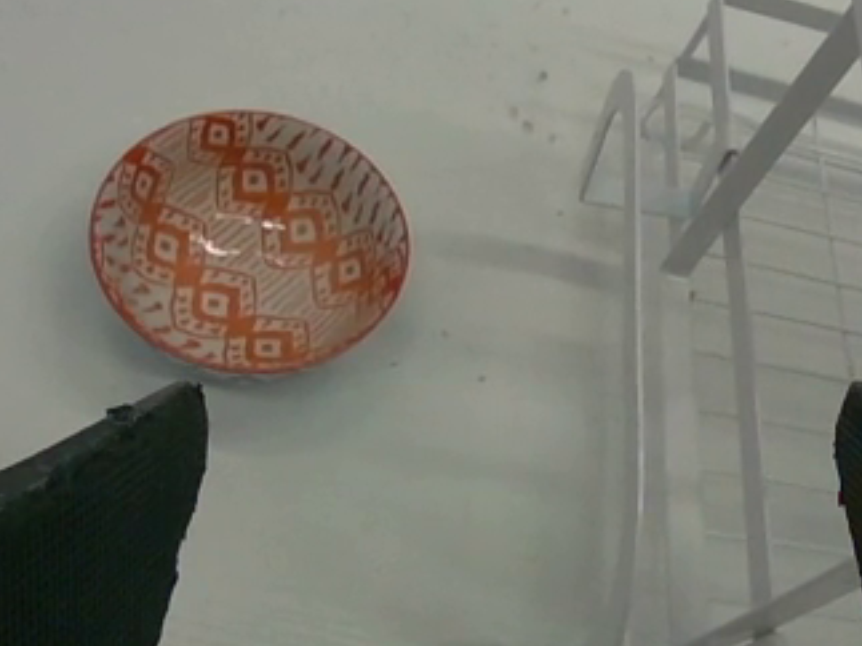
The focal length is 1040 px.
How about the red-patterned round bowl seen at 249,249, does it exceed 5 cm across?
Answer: Yes
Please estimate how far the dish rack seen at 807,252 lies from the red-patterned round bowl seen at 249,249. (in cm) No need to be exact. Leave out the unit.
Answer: 28
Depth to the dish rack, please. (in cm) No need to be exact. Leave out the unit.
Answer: 55
